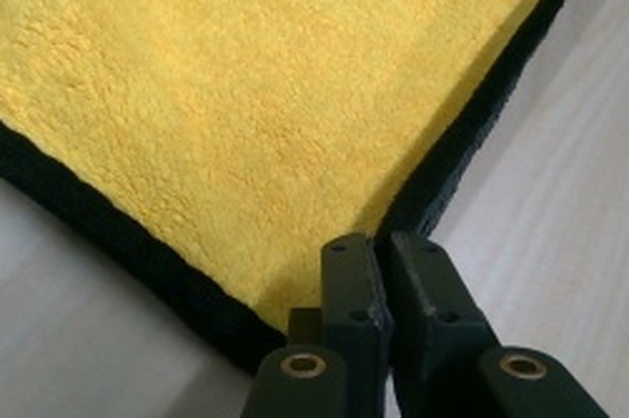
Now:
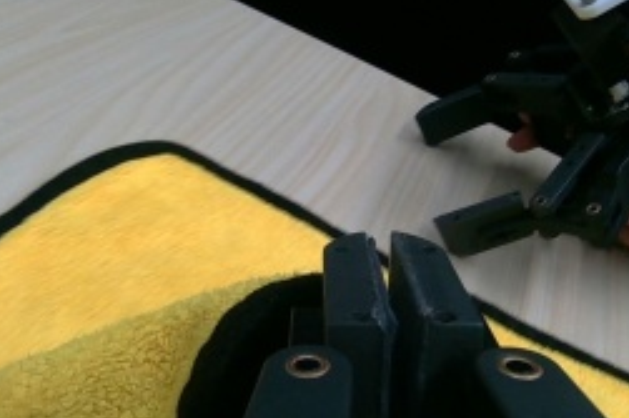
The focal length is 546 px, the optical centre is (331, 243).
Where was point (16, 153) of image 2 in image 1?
out of view
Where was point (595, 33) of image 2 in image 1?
out of view
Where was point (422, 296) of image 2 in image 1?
on the gripper
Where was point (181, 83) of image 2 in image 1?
out of view
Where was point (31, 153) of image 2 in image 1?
out of view
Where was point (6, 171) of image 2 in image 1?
out of view
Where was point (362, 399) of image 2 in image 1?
on the gripper
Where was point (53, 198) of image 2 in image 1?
out of view
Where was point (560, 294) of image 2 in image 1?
out of view
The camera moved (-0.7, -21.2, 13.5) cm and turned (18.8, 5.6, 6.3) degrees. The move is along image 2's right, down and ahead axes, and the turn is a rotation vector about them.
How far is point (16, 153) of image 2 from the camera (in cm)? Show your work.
In image 1: out of view, so can't triangulate
Estimated depth: about 22.8 cm
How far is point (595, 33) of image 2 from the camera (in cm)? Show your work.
In image 1: out of view, so can't triangulate
Estimated depth: about 23.2 cm
